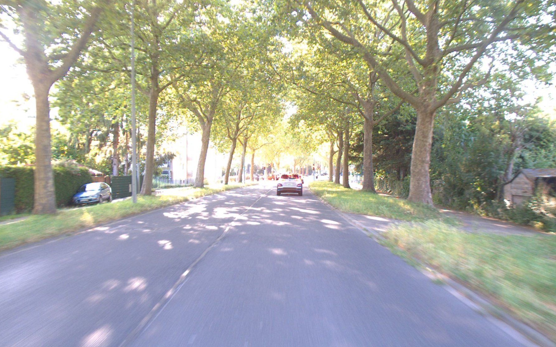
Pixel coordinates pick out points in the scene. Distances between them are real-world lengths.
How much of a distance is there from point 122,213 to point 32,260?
926cm

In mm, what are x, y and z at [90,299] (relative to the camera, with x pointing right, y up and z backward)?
(-2361, -1513, -6461)

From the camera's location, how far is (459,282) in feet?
23.6

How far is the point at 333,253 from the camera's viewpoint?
33.2ft

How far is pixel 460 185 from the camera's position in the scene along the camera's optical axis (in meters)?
32.0

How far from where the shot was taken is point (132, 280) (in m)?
7.63

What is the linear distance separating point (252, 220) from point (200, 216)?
8.51 feet

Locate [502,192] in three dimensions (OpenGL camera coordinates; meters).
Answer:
(11.83, -0.96, -26.47)

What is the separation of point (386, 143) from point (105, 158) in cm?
2696

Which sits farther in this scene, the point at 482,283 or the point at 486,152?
the point at 486,152

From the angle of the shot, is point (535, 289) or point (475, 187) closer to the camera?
point (535, 289)

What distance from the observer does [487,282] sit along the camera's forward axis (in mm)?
6759

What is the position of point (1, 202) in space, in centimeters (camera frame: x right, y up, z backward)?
(-1399, -138, -2604)

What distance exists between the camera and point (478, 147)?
29176 mm

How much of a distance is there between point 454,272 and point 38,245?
8.49 m

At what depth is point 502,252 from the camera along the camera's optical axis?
337 inches

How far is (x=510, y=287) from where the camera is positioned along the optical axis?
594 cm

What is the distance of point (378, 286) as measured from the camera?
7193 millimetres

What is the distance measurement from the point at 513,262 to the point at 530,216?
1659 cm

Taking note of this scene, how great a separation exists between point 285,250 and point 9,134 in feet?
76.8

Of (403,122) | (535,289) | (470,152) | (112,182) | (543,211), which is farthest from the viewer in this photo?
(403,122)

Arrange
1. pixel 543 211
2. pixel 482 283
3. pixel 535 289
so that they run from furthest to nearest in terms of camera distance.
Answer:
pixel 543 211 > pixel 482 283 > pixel 535 289

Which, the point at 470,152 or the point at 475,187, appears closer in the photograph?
the point at 475,187
